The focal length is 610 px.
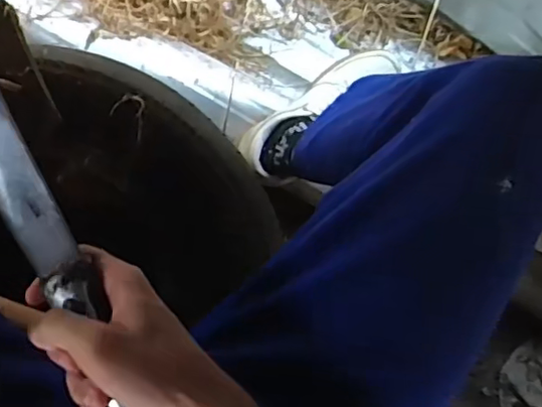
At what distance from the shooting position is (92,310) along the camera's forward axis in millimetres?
329

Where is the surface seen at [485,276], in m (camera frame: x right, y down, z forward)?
(0.133, 0.046, 0.412)

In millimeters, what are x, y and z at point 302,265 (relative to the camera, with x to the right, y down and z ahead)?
(20, 43, 437)

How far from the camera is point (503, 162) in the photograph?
421 millimetres

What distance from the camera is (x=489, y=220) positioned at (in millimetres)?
407

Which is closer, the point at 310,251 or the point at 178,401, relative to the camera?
the point at 178,401

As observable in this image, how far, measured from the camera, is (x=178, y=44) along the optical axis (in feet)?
2.975

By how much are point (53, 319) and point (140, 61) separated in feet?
2.075

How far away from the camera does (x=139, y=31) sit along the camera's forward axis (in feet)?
2.898

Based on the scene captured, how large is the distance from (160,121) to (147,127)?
0.60 inches

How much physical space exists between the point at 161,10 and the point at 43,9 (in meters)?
0.173

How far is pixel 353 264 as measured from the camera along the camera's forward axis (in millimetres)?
420

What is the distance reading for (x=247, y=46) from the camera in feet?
3.197

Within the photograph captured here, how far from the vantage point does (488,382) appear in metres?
1.106

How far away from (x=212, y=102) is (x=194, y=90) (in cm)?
3.2

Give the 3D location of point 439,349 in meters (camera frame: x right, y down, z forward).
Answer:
(0.104, 0.092, 0.409)

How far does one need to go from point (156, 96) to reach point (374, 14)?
0.532 meters

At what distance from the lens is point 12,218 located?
13.75 inches

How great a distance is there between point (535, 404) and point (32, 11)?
1.018 meters
